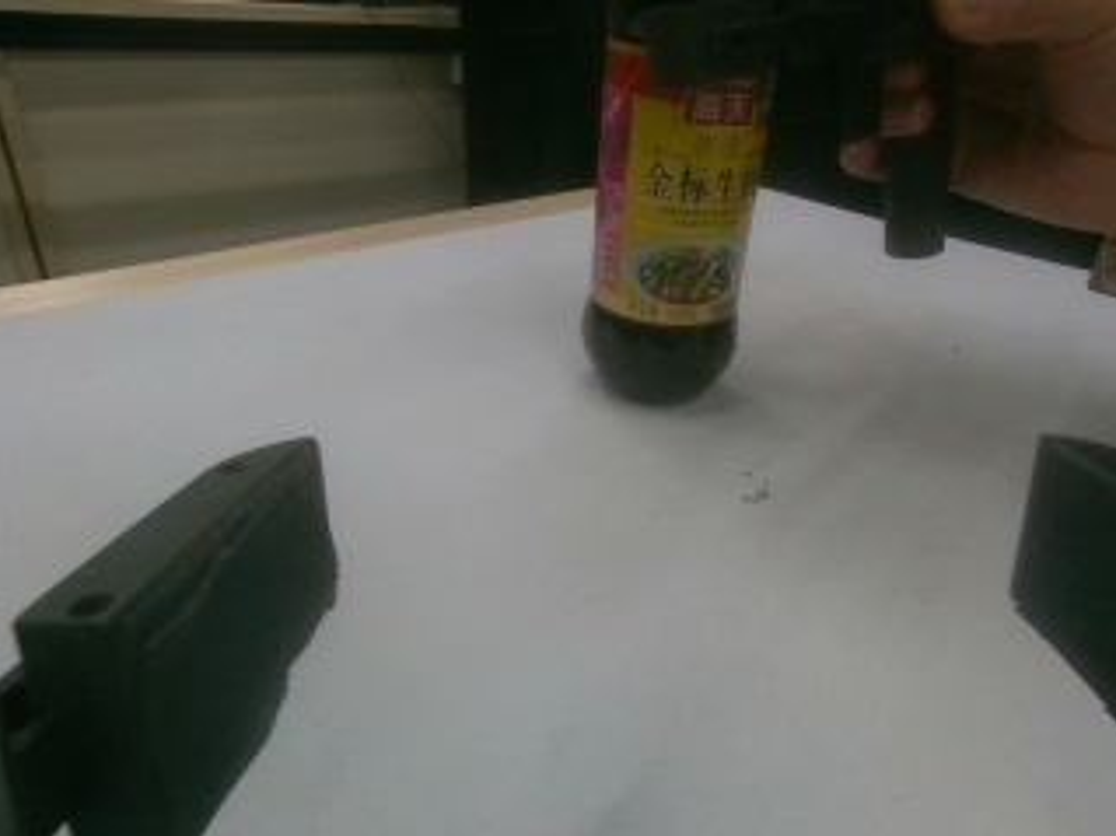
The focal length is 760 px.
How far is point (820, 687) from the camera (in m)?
0.20
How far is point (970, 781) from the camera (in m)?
0.18
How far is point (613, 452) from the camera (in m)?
0.29
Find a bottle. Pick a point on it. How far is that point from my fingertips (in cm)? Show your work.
Where the fingertips would meet: pixel (663, 470), depth ≈ 11.4 cm
Bottle: pixel (683, 138), depth ≈ 26.0 cm
Ahead = object depth - fingertip depth = 26.0 - 11.4 = 14.6 cm
Right of the fingertips ≈ 2.0 cm
Down from the fingertips ≈ -10.4 cm
Straight-line distance = √(ahead² + right² + down²) = √(14.6² + 2.0² + (-10.4)²) = 18.0 cm
